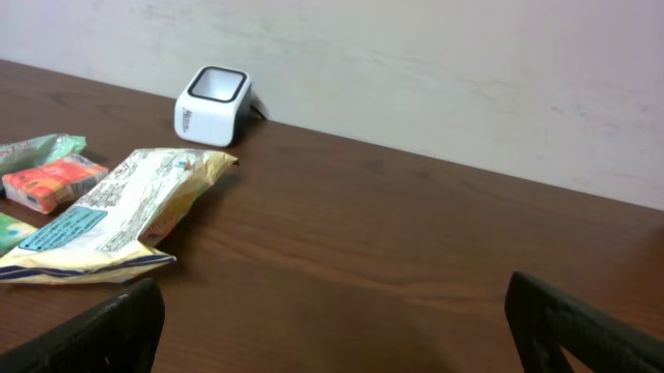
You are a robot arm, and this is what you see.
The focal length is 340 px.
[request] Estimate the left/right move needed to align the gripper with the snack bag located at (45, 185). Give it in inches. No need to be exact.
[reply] left 11 in
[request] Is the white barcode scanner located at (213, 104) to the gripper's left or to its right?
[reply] left
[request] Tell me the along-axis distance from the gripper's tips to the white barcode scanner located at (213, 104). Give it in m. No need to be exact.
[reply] about 0.42 m
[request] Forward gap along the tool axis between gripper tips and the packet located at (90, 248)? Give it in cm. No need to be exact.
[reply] about 13 cm
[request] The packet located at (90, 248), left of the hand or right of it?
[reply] left
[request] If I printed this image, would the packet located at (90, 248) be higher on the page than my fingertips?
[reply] yes
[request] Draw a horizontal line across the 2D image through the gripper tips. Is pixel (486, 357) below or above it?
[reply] below
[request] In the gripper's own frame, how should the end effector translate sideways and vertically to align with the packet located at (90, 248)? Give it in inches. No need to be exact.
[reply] left 7 in and down 3 in
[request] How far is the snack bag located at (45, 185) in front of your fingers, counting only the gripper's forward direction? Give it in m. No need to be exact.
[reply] about 0.21 m
